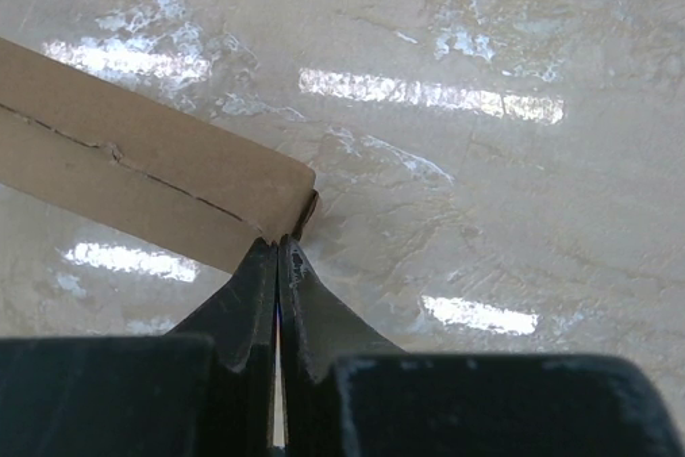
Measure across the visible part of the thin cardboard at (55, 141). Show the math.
True size ≈ 4.1 cm
Edge pixels: (34, 195), (83, 73)
Size in the image = √((83 − 34)² + (195 − 73)²) = 131 px
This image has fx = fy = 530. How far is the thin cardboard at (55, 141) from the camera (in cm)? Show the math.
Distance from the camera = focal length × true size / size in the image = 530 × 4.1 / 131 = 16.6 cm
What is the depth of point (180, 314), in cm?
29.3
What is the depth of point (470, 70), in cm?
27.0
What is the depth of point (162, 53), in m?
0.29
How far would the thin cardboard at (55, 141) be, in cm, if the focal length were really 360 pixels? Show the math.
Distance from the camera = focal length × true size / size in the image = 360 × 4.1 / 131 = 11.3 cm
